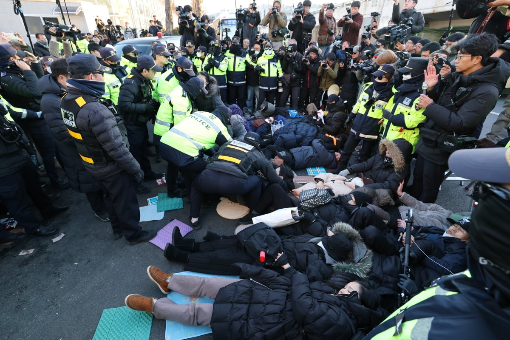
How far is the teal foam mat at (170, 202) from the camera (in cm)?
384.0
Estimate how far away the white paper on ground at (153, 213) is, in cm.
363.0
